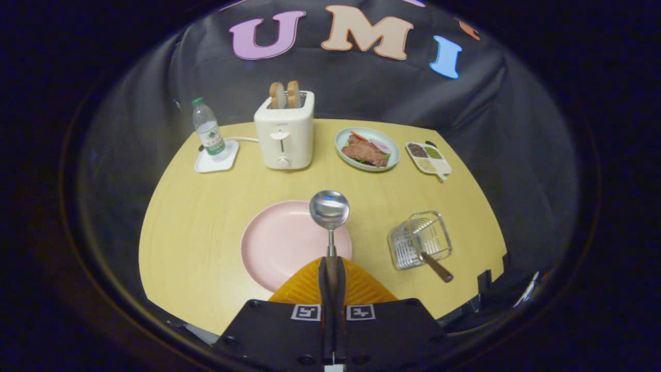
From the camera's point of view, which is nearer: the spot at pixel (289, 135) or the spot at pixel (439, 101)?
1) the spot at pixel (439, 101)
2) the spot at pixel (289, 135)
2) the spot at pixel (289, 135)
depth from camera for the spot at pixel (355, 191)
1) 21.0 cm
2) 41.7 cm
2) 41.7 cm
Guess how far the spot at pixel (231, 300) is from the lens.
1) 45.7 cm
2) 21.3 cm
2) 21.3 cm
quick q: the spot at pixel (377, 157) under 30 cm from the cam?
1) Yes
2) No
2) No
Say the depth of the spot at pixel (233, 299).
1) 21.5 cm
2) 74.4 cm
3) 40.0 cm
1) 21.5 cm
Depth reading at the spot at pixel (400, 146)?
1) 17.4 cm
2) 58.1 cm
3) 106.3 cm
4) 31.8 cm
2) 58.1 cm
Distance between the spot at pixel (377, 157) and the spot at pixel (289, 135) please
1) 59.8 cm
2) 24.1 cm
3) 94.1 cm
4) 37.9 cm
2) 24.1 cm
